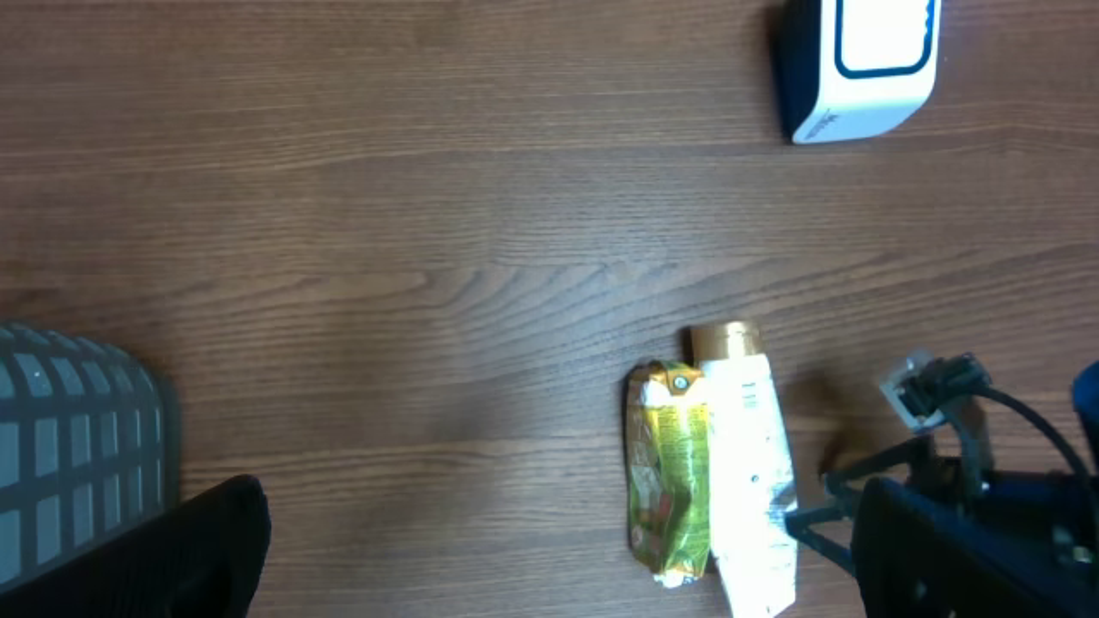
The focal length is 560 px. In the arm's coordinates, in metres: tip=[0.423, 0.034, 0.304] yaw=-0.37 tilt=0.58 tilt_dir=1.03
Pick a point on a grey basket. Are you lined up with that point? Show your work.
Grey basket: pixel (90, 412)
Spot straight below the gripper: (502, 405)
Offset right in the image ≈ -0.212 m
Offset up in the image ≈ 0.000 m
Image right, in the arm's axes = (cos(yaw), sin(yaw)) = (cos(-0.37), sin(-0.37)) = (0.932, -0.362)
Image up, in the arm's axes = (-sin(yaw), cos(yaw)) = (0.362, 0.932)
Move = offset right × image right + offset up × image up = -0.212 × (0.932, -0.362) + 0.000 × (0.362, 0.932) = (-0.198, 0.077) m
Goal = tip + move = (0.423, 0.034) + (-0.198, 0.077) = (0.225, 0.111) m
Length of the move = √((-0.198)² + 0.077²) = 0.212 m
Lined up (within 0.02 m)? 0.212 ≥ 0.02, so no
